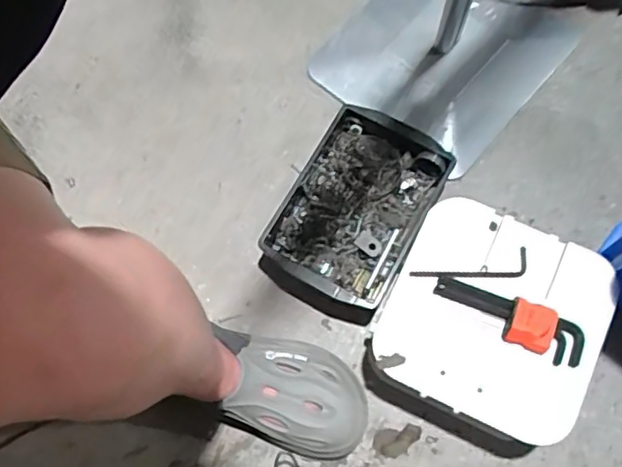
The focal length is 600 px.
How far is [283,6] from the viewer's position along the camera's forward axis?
3.171ft

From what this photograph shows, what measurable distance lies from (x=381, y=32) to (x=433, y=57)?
87mm

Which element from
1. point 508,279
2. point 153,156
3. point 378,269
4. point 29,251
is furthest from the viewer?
point 153,156

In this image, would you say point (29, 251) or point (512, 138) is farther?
point (512, 138)

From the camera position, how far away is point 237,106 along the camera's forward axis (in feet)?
3.01

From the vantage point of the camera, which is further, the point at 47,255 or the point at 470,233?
the point at 470,233

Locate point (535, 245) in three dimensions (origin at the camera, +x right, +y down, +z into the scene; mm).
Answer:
(273, 14, 728)

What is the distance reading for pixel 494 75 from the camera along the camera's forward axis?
906 mm

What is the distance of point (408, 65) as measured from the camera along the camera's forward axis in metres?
0.90

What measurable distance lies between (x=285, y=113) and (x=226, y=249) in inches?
9.10

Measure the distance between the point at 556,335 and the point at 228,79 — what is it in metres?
0.61

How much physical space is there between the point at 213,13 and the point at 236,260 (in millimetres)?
439

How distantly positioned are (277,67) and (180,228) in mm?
288

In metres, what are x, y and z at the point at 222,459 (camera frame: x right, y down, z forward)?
(-0.114, 0.291, 0.772)

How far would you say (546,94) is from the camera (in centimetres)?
94.0

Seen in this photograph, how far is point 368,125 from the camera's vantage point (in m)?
0.84

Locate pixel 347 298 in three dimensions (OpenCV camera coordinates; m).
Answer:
(0.046, 0.082, 0.759)

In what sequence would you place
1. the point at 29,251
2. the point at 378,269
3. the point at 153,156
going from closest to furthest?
the point at 29,251 → the point at 378,269 → the point at 153,156

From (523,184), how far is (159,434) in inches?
23.74

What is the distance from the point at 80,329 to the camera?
313 mm

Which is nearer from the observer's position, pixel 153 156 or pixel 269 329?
pixel 269 329

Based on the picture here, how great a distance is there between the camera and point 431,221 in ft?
2.48

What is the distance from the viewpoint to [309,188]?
823 mm
